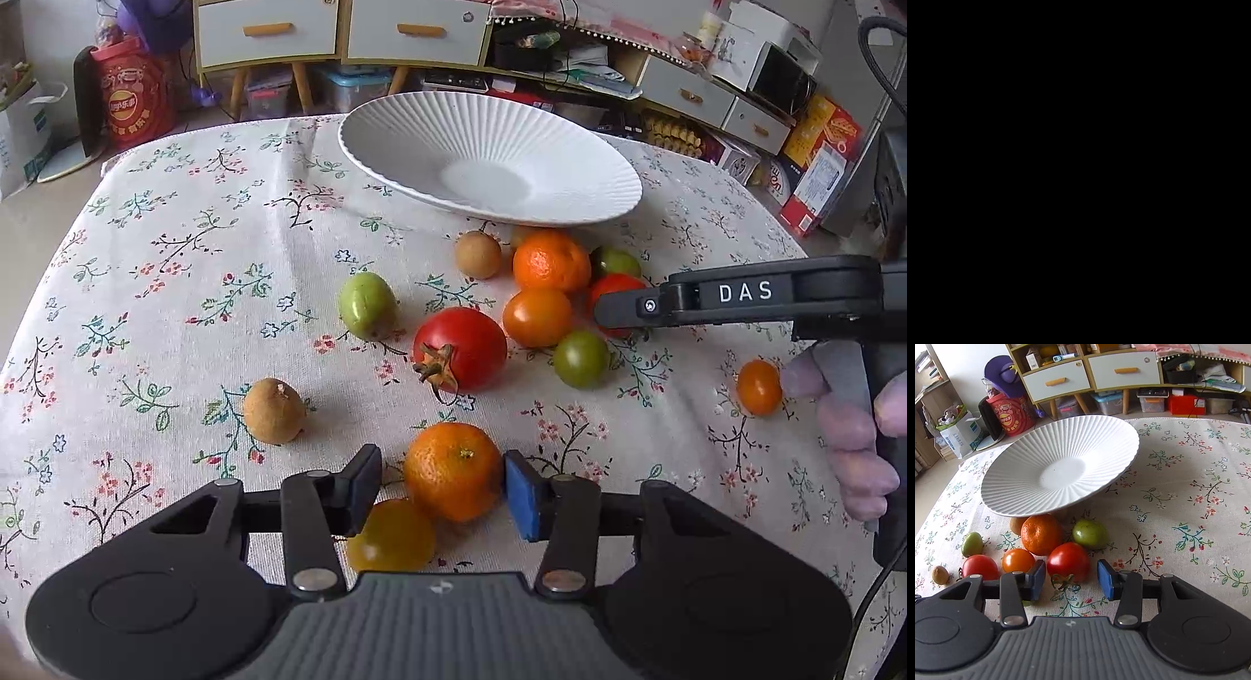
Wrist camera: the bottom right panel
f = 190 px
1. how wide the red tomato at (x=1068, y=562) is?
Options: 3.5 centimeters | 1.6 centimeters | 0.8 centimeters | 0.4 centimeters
3.5 centimeters
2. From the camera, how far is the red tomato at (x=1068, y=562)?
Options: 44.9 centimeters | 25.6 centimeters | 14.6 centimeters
14.6 centimeters
